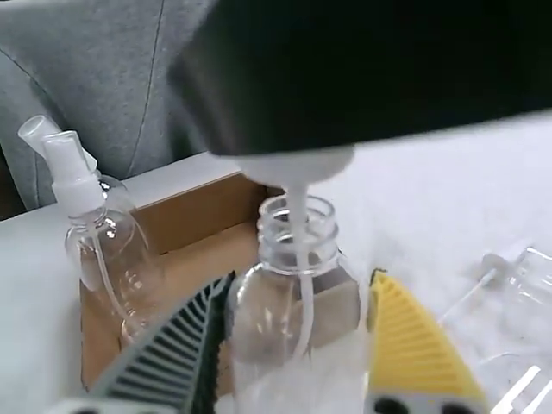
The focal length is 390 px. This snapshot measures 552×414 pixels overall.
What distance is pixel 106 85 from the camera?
1.309 ft

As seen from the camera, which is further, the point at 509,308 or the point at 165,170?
the point at 165,170

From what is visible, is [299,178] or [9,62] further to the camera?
[9,62]

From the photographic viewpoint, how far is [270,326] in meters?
0.104

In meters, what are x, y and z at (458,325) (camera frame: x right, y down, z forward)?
(0.119, 0.078, 0.257)

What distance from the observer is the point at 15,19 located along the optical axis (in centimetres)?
34.8

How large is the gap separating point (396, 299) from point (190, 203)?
0.798ft

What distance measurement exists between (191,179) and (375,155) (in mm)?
208

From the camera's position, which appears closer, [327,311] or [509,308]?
[327,311]

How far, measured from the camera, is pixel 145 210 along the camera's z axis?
1.025 ft

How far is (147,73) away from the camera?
1.331 ft

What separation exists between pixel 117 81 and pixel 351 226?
27.7 cm

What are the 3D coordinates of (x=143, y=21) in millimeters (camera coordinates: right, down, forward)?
(-130, -180, 379)

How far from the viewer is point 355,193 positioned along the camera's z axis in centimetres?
38.3

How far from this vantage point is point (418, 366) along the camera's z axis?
84 millimetres

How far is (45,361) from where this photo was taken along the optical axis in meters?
0.267

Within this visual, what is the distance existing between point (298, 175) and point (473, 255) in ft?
0.879
